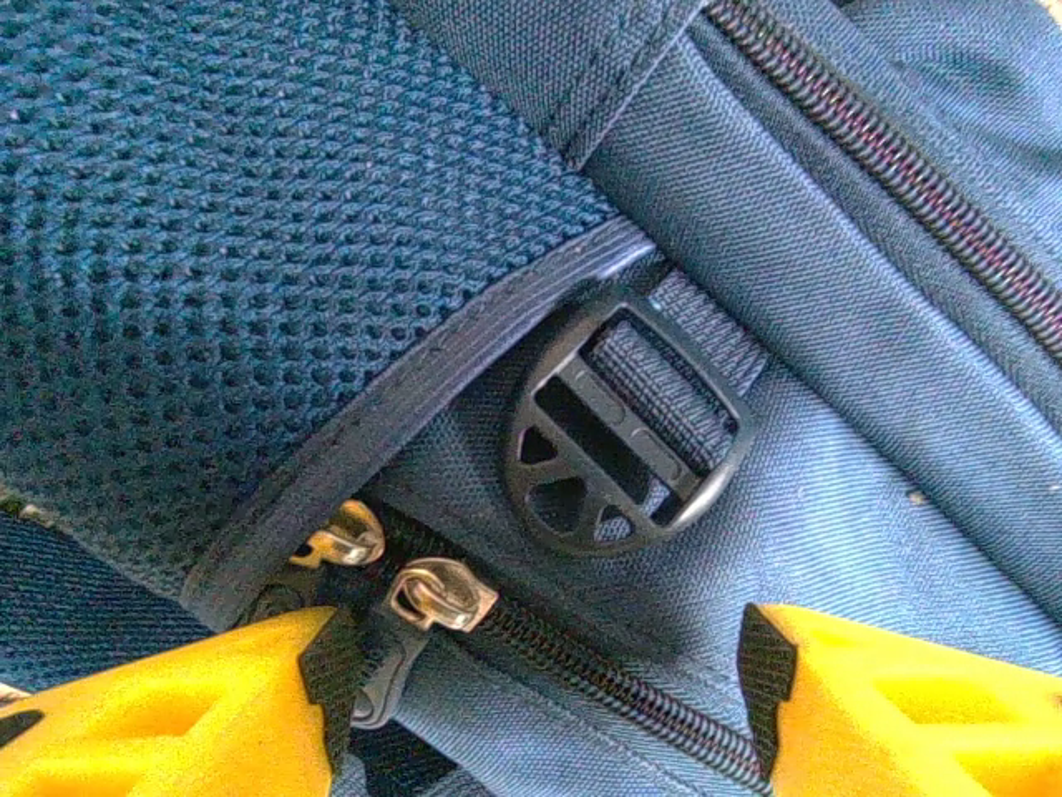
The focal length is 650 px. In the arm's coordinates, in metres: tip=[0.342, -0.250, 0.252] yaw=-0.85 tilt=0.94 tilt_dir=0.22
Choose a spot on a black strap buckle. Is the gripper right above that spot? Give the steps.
Black strap buckle: pixel (623, 440)
Where the gripper would land: (543, 636)
Gap right in the picture ≈ 0.004 m
Gap up in the picture ≈ 0.026 m
Picture right, in the arm's axes = (cos(yaw), sin(yaw)) = (cos(-0.85), sin(-0.85)) = (0.660, -0.751)
Picture up, in the arm's axes = (-sin(yaw), cos(yaw)) = (0.751, 0.660)
Move = gap right · picture right + gap up · picture up = 0.004 · (0.660, -0.751) + 0.026 · (0.751, 0.660) = (0.022, 0.014) m
New position = tip + move = (0.342, -0.250) + (0.022, 0.014) = (0.364, -0.236) m
Length of the move = √(0.022² + 0.014²) = 0.026 m
Lined up (within 0.02 m)? 0.026 ≥ 0.02, so no
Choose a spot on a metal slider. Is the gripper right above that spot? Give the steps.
Metal slider: pixel (435, 595)
Where the gripper would land: (543, 636)
Gap right in the picture ≈ -0.015 m
Gap up in the picture ≈ 0.005 m
Picture right, in the arm's axes = (cos(yaw), sin(yaw)) = (cos(-0.85), sin(-0.85)) = (0.660, -0.751)
Picture up, in the arm's axes = (-sin(yaw), cos(yaw)) = (0.751, 0.660)
Move = gap right · picture right + gap up · picture up = -0.015 · (0.660, -0.751) + 0.005 · (0.751, 0.660) = (-0.006, 0.015) m
New position = tip + move = (0.342, -0.250) + (-0.006, 0.015) = (0.336, -0.235) m
Length of the move = √((-0.006)² + 0.015²) = 0.016 m
Lined up (within 0.02 m)? 0.016 < 0.02, so yes
